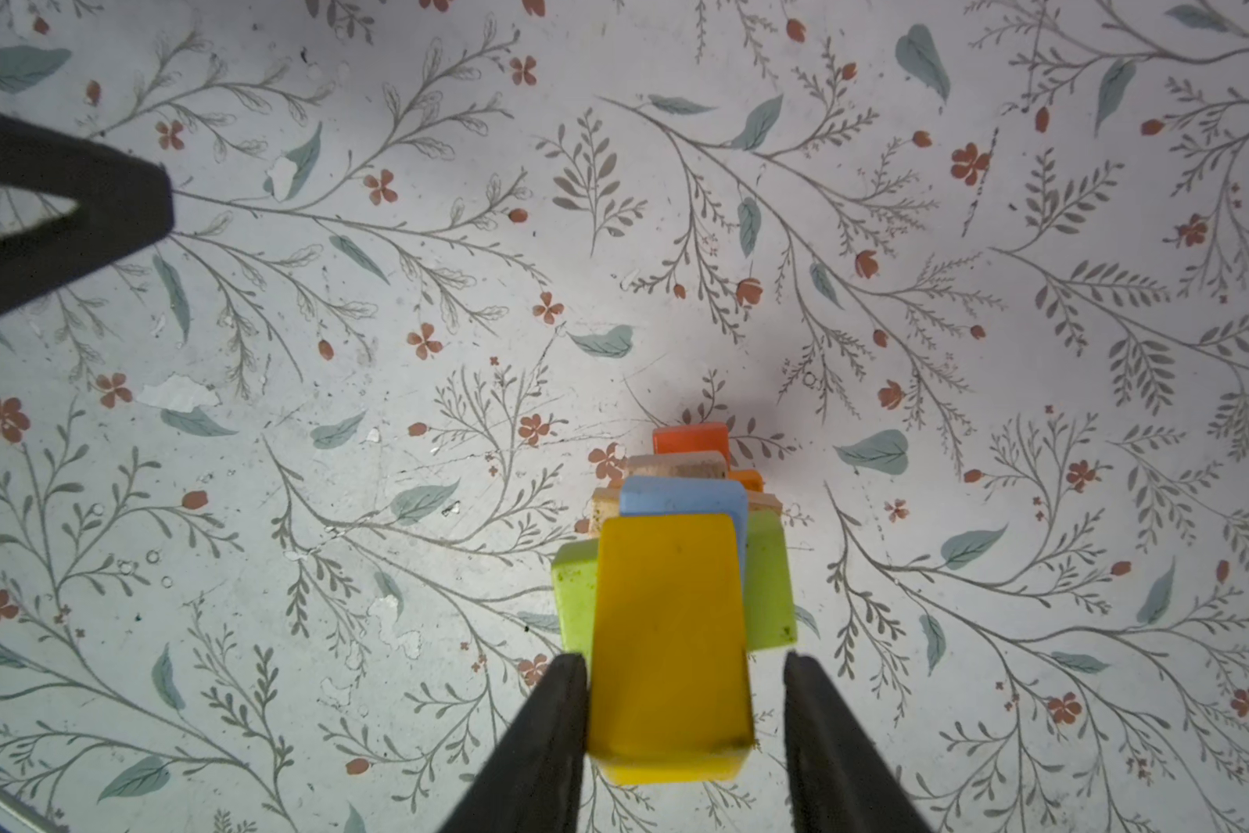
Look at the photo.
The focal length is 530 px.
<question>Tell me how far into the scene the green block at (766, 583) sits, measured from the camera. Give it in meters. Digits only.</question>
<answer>0.134</answer>
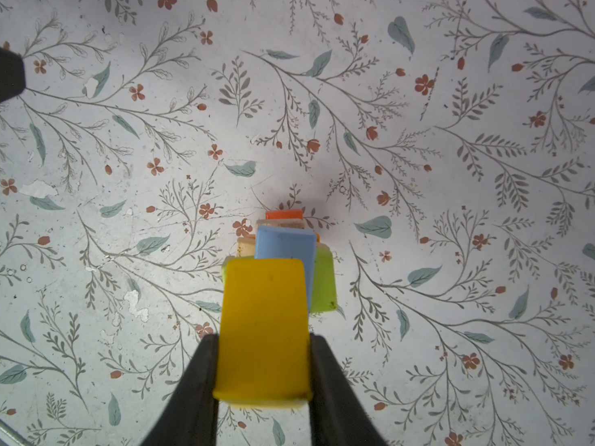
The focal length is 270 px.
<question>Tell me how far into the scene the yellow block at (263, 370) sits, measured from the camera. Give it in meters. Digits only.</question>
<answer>0.084</answer>
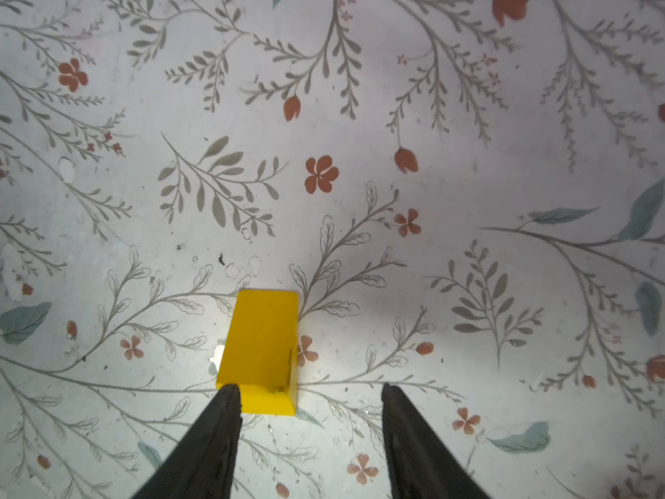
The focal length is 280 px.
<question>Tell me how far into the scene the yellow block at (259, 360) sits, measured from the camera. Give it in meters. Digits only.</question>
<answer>0.115</answer>
